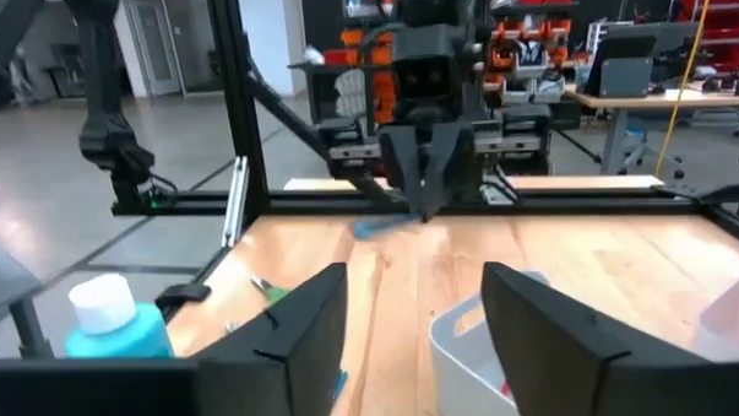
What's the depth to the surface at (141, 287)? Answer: 196.9 centimetres
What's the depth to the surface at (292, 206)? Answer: 68.4 centimetres
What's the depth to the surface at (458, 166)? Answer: 29.5 centimetres
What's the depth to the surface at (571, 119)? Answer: 338.6 centimetres
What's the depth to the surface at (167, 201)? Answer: 72.4 centimetres
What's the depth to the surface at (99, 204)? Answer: 295.6 centimetres
